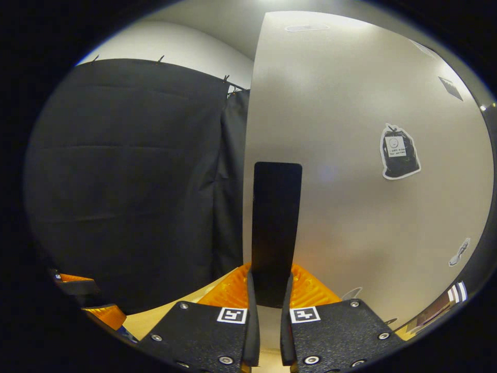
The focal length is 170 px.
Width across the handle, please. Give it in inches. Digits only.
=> 1.3
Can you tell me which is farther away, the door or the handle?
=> door
